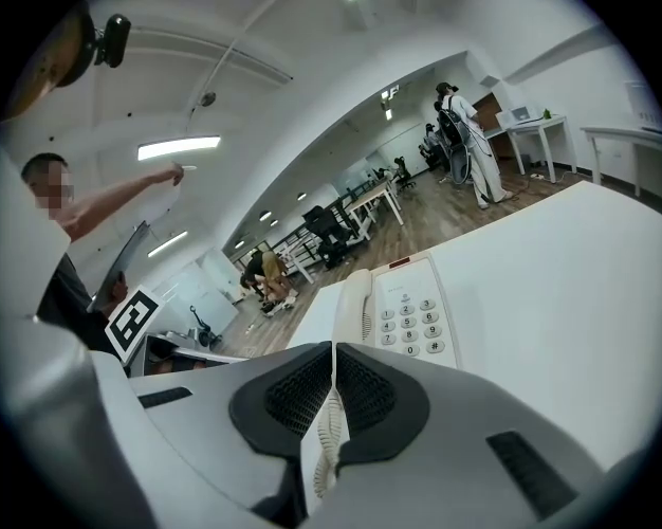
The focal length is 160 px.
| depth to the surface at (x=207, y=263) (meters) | 4.36 |
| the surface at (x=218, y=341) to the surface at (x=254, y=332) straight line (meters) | 1.98 |
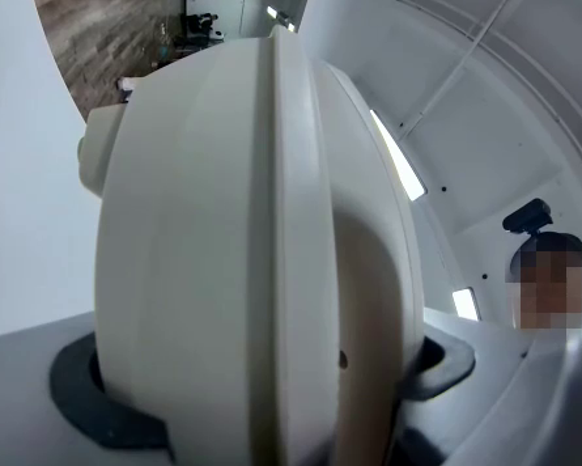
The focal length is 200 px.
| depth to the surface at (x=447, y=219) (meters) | 1.93 |
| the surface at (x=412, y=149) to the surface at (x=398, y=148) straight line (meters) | 0.64 |
